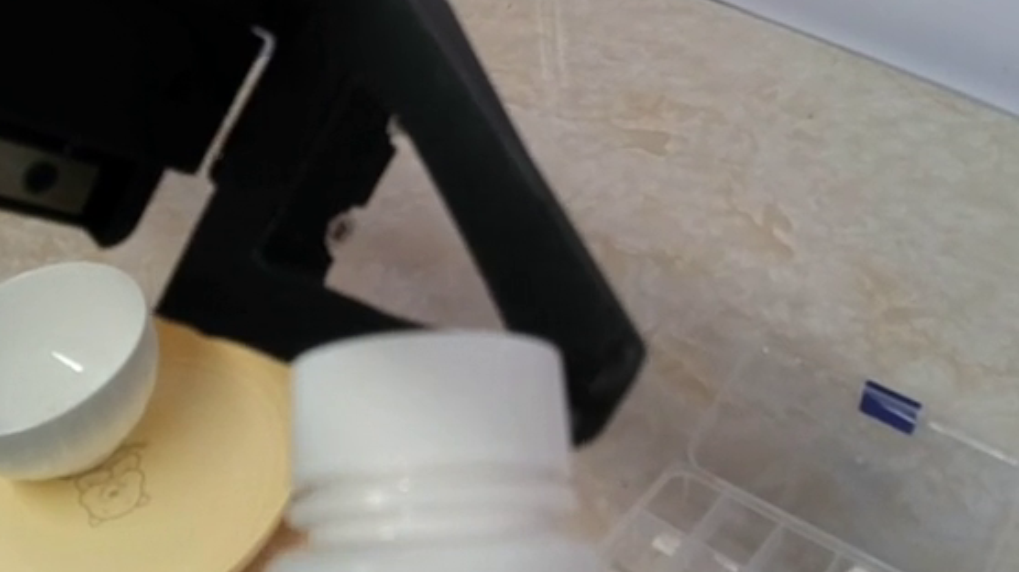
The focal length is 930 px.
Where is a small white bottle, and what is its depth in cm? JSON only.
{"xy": [435, 503], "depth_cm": 7.5}
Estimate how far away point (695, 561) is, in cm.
34.8
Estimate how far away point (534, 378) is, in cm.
8.5
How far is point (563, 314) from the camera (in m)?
0.11
